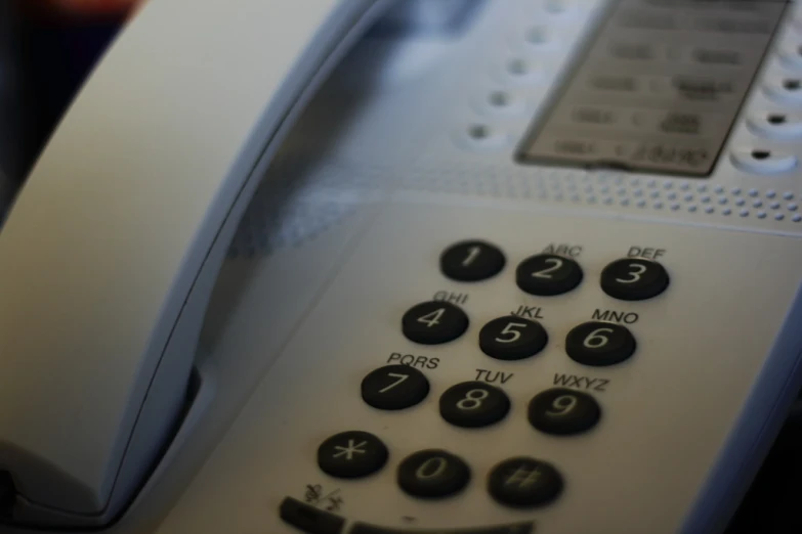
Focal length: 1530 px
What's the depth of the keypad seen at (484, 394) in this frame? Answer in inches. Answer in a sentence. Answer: The camera is 10.0 inches from the keypad seen at (484, 394).
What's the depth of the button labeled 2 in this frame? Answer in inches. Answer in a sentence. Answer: The camera is 10.8 inches from the button labeled 2.
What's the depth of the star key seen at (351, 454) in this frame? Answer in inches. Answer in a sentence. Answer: The camera is 9.9 inches from the star key seen at (351, 454).
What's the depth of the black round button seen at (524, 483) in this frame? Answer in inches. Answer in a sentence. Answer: The camera is 9.4 inches from the black round button seen at (524, 483).
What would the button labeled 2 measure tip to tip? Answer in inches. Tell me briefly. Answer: 0.5 inches.
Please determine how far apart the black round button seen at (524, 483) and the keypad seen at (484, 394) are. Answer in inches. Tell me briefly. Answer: Approximately 0.8 inches.
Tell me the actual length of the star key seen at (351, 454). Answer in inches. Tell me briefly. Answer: 0.4 inches.
